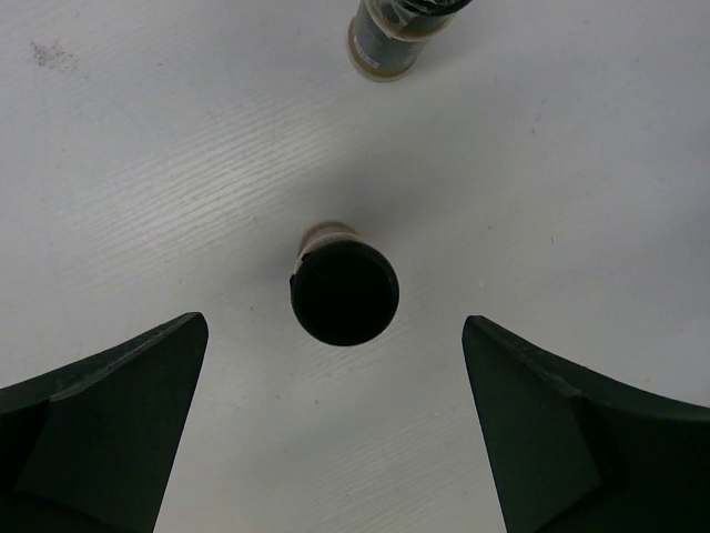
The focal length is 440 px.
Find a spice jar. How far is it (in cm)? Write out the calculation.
Position in the image: (345, 291)
Edge pixels: (304, 328), (374, 247)
Apparent size = √((374 - 304)² + (328 - 247)²) = 107 px
Physical size ≈ 3.9 cm
Depth = focal length · physical size / apparent size = 440 · 3.9 / 107 = 16.0 cm
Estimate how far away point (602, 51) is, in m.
0.254
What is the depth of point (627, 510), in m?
0.066
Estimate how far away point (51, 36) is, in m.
0.220
